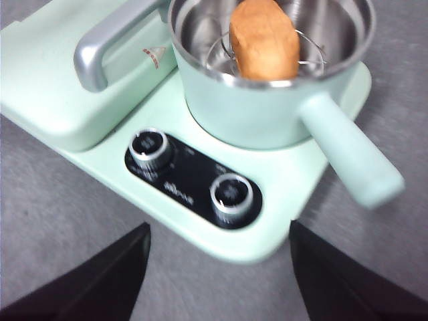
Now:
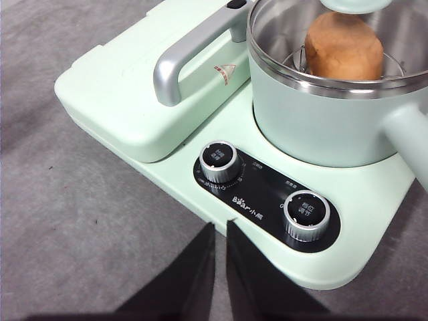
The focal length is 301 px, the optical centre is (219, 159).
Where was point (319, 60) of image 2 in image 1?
[241, 50]
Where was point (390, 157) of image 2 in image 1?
[308, 138]
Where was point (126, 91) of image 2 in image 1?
[47, 74]
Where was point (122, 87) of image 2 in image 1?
[43, 71]
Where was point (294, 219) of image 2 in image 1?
[220, 201]
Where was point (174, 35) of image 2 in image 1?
[100, 11]
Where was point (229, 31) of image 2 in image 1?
[157, 10]
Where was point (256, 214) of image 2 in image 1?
[187, 198]
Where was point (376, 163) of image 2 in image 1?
[297, 144]
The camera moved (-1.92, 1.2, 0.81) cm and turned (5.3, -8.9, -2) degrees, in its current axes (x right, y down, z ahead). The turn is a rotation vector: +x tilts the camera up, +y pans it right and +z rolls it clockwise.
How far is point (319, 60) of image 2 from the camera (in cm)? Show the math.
Same point in image 1: (241, 50)
Lens distortion: small
Corrected for the turn = (241, 50) rotated by (-5.3, 8.9, 2) degrees = (291, 80)
Shift in x = 291 - 319 = -28 px
Pixels from centre = 291 - 219 = 72 px
Depth = (focal length × move right - pixels from centre × move ahead) / shift = (301 × (-1.92) - 72 × 0.81) / (-28) = (-577.92 - 58.32) / (-28) = -636.24 / (-28) = 22.7 cm
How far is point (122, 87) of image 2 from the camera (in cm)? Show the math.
Same point in image 1: (43, 71)
Lens distortion: small
Corrected for the turn = (43, 71) rotated by (-5.3, 8.9, 2) degrees = (106, 101)
Shift in x = 106 - 122 = -16 px
Pixels from centre = 106 - 219 = -113 px
Depth = (focal length × move right - pixels from centre × move ahead) / shift = (301 × (-1.92) - (-113) × 0.81) / (-16) = (-577.92 - (-91.53)) / (-16) = -486.39 / (-16) = 30.4 cm
